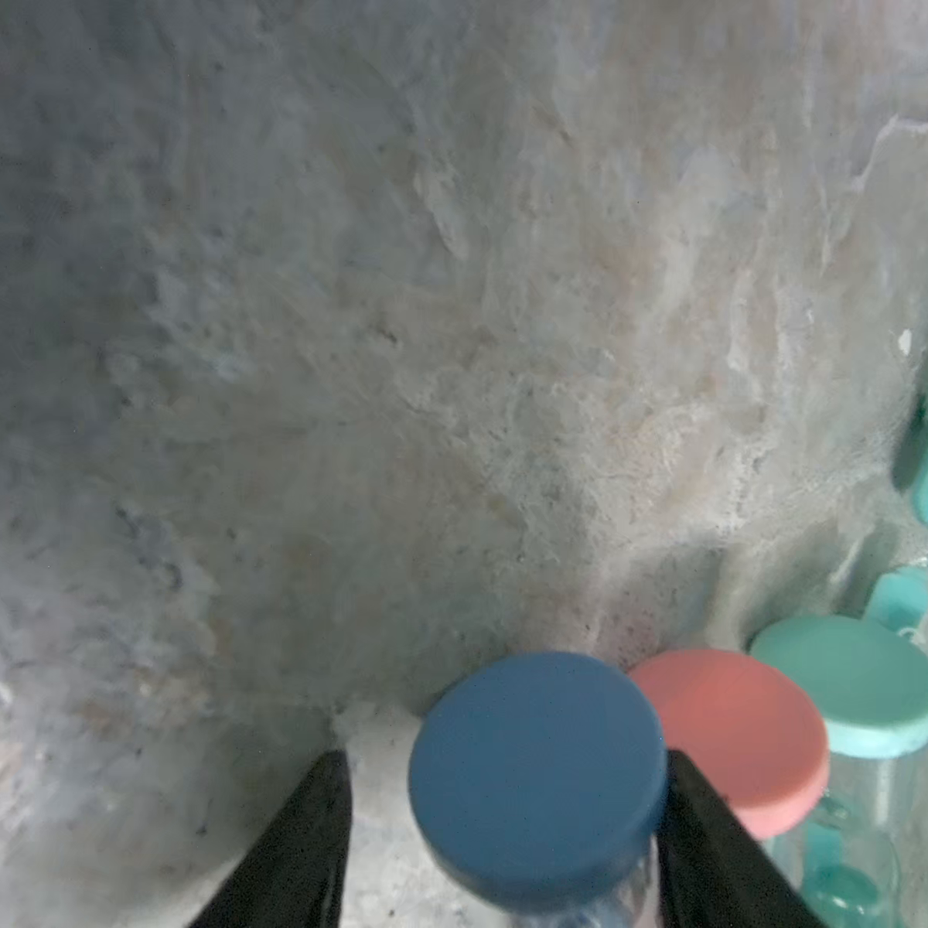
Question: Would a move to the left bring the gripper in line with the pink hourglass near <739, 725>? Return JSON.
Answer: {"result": false}

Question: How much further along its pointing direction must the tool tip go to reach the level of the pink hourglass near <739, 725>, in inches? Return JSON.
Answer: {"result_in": 0.6}

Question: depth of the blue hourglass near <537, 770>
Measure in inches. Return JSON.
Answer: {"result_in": 3.2}

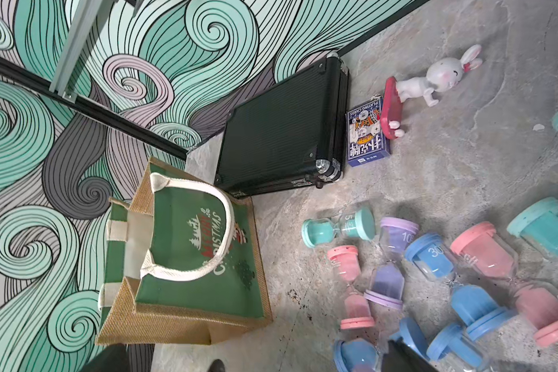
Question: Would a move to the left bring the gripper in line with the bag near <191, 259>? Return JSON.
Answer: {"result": true}

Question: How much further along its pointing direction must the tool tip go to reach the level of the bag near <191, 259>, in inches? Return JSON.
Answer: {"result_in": 10.5}

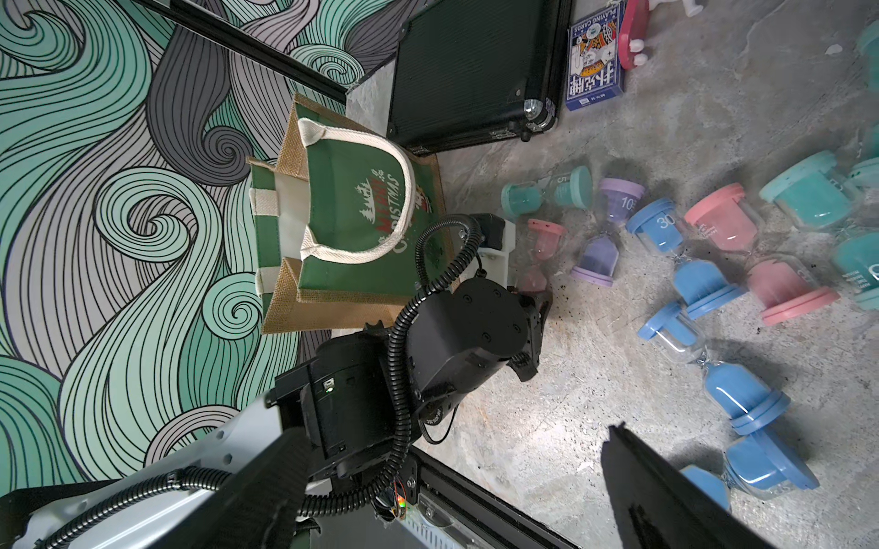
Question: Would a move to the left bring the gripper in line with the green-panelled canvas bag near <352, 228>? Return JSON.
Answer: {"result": true}

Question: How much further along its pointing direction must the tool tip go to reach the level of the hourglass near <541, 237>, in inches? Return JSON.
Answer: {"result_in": 12.2}

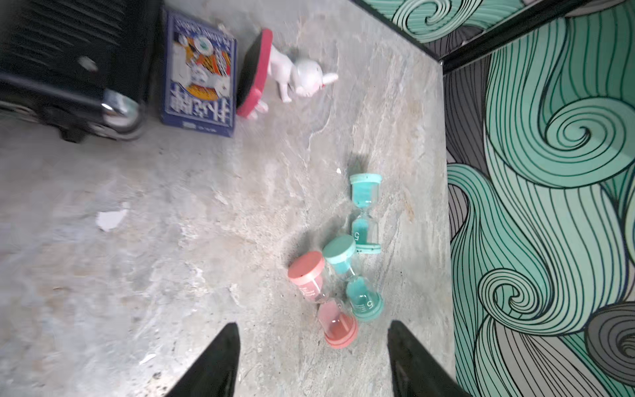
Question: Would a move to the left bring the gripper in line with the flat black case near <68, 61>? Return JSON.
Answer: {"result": true}

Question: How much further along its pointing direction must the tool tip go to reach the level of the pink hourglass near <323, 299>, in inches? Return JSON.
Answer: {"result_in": 4.9}

